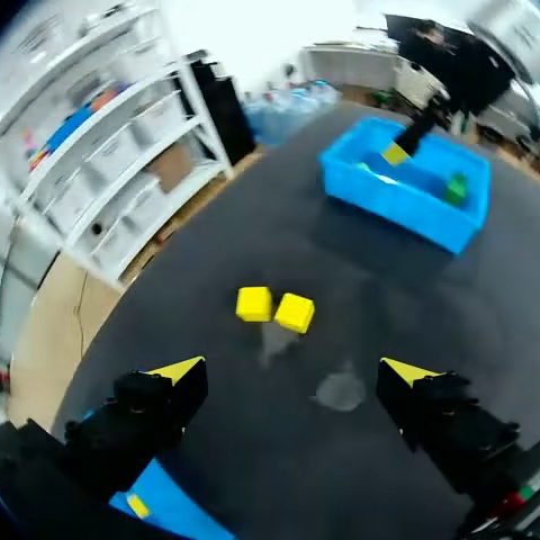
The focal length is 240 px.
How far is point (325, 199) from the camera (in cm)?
35.1
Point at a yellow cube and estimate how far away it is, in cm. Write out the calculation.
Pixel: (296, 309)
Opposite edges: (289, 327), (301, 297)
Apparent span = √((301 - 289)² + (327 - 297)²) = 32 px
Actual span ≈ 3.4 cm
Distance = focal length · actual span / apparent span = 240 · 3.4 / 32 = 25.5 cm
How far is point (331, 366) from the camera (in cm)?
23.5
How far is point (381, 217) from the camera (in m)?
0.316
